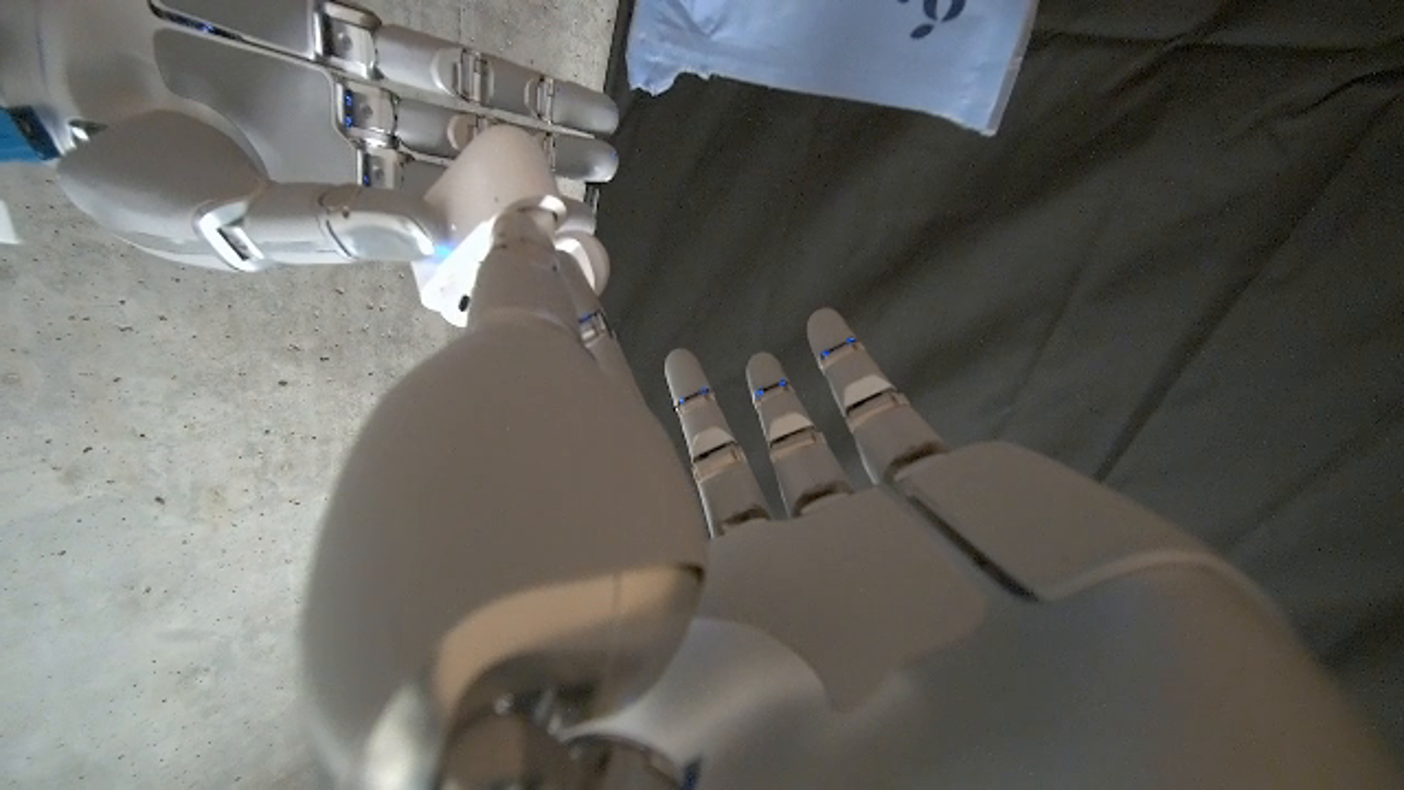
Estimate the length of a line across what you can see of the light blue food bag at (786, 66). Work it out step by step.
Actual span ≈ 13.2 cm
Edge pixels: (628, 66), (1018, 66)
Span in the image = 1018 - 628 = 390 px
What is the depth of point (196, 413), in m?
0.61
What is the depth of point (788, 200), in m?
0.57
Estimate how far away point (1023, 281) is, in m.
0.44
